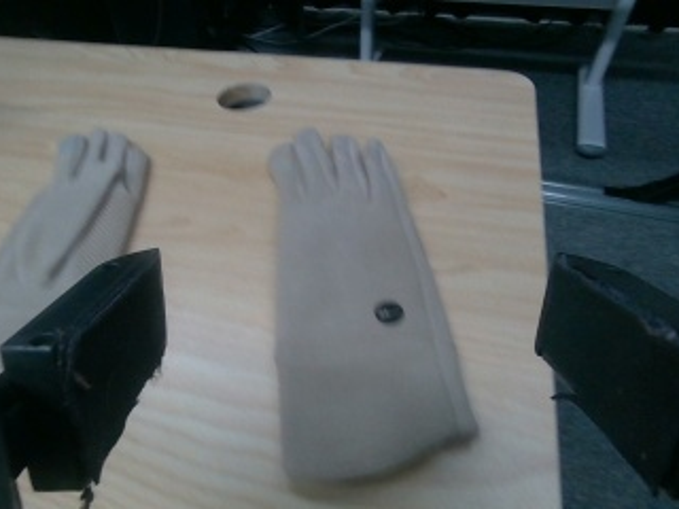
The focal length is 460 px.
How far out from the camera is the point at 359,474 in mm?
197

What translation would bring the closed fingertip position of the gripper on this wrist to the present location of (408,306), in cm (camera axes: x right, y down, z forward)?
(3.7, 2.2, 14.3)

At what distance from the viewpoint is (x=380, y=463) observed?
200 millimetres

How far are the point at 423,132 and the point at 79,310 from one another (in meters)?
0.340

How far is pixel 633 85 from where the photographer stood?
5.590ft

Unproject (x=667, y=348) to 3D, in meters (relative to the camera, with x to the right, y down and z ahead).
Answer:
(0.045, 0.013, 0.066)

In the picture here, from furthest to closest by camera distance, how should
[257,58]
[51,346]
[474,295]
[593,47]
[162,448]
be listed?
1. [593,47]
2. [257,58]
3. [474,295]
4. [162,448]
5. [51,346]

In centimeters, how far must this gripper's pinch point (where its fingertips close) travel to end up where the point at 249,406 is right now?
13.2

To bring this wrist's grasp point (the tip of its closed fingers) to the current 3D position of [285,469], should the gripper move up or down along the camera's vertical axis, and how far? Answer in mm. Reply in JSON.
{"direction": "down", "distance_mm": 87}

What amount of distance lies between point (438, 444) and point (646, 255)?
1.179 m

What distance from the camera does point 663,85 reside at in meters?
1.703

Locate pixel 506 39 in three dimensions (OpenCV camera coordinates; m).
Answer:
(0.662, -0.862, 1.887)

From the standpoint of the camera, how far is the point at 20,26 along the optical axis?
4.347 feet

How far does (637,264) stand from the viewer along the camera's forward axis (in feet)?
3.743

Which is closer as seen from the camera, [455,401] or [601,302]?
[601,302]

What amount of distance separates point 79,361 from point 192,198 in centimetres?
27.6

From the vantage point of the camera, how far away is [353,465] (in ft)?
0.655

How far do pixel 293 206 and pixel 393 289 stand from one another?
0.092m

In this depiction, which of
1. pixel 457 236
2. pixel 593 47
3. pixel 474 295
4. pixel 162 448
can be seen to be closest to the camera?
pixel 162 448

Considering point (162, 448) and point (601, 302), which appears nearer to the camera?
point (601, 302)

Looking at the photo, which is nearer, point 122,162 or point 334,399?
point 334,399

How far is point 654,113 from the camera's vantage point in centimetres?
157.4

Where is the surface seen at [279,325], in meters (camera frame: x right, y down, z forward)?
(-0.033, 0.039, 0.249)

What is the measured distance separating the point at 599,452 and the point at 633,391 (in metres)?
0.952

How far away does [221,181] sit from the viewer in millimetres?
335

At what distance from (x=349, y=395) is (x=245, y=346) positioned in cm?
6.1

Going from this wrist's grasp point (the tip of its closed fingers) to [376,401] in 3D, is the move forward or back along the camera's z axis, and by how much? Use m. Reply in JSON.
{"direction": "forward", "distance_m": 0.107}
